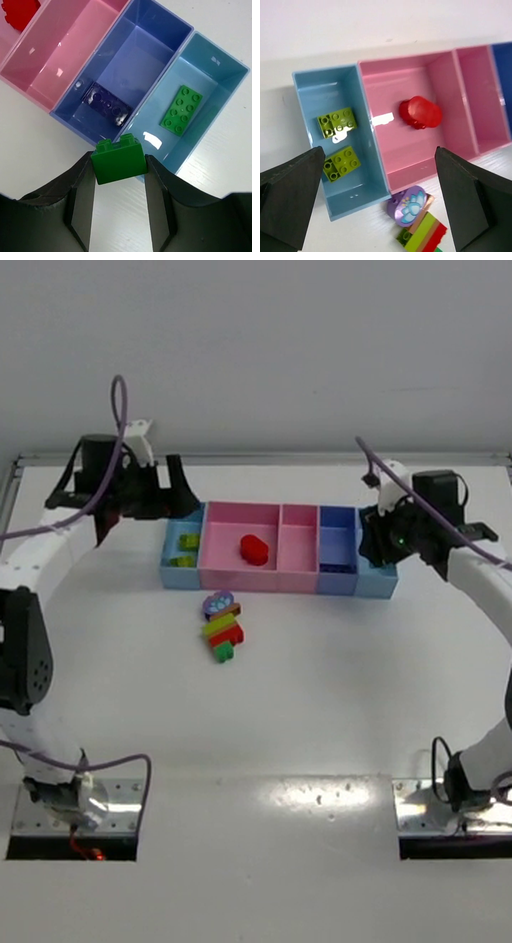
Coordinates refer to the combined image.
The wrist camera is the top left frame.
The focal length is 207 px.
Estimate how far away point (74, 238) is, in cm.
7.6
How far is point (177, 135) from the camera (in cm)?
28.0
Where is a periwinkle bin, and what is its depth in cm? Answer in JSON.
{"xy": [156, 31], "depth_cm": 27.1}
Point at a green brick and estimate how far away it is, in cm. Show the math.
Location: (119, 160)
Edges: (92, 164), (143, 152)
Apparent size = sqrt((143 - 92)^2 + (164 - 152)^2) = 52 px
Physical size ≈ 3.1 cm
Distance from the camera = focal length * physical size / apparent size = 207 * 3.1 / 52 = 12.3 cm
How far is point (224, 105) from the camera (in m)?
0.22
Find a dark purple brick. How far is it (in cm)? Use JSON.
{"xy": [107, 105], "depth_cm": 28.1}
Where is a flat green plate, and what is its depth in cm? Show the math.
Location: (181, 111)
Edges: (170, 131), (192, 90)
Apparent size = sqrt((192 - 170)^2 + (131 - 90)^2) = 47 px
Physical size ≈ 6.4 cm
Distance from the camera = focal length * physical size / apparent size = 207 * 6.4 / 47 = 28.2 cm
